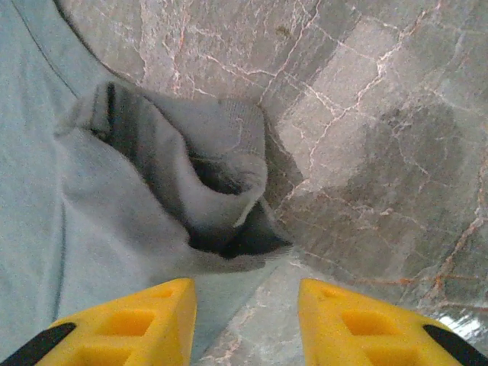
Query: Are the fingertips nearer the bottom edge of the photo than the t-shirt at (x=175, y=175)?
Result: yes
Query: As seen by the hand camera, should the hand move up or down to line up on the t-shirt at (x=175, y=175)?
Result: up
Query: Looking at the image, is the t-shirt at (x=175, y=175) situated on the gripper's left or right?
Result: left
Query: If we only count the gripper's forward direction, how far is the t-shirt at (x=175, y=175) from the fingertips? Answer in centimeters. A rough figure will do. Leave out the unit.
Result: 4
